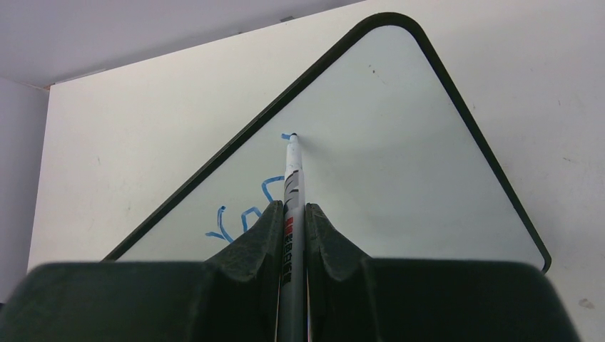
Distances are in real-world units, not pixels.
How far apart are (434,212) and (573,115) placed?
225mm

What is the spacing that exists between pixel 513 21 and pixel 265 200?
1.183ft

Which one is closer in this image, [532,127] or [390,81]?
[390,81]

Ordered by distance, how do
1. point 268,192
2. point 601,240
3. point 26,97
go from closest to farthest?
point 268,192 < point 601,240 < point 26,97

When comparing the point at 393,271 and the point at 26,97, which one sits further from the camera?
the point at 26,97

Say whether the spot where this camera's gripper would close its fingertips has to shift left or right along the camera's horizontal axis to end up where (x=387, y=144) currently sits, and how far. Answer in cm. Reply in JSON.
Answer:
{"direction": "right", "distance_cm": 5.5}

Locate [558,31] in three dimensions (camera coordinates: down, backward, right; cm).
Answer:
(-15.1, -33.1, 28.0)

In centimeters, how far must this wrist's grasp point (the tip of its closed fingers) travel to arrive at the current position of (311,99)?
6.0

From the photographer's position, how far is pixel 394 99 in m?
0.172

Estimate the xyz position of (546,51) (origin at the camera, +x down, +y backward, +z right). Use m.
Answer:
(-0.130, -0.332, 0.267)

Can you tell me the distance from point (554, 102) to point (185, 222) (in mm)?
379

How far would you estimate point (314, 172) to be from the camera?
7.45 inches

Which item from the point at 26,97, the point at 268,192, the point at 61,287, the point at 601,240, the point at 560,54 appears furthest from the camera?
the point at 26,97

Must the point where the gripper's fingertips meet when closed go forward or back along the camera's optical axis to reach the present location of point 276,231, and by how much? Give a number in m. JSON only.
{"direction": "back", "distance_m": 0.046}

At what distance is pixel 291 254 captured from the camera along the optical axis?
0.343ft

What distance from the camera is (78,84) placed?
25.86 inches

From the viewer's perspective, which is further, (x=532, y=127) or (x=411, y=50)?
(x=532, y=127)

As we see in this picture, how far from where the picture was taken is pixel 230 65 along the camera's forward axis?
1.641ft

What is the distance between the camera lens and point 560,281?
30.0 centimetres

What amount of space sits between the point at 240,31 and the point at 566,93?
1.486 ft

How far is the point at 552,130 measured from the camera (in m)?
0.320

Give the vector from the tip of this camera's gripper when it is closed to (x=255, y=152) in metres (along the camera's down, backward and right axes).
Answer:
(-0.029, -0.028, -0.022)

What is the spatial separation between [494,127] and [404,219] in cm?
20.5

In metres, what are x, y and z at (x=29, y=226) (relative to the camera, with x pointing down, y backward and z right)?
(0.126, -0.686, -0.608)

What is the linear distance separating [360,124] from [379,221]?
0.077m

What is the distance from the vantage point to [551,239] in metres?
0.307

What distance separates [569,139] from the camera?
1.027 ft
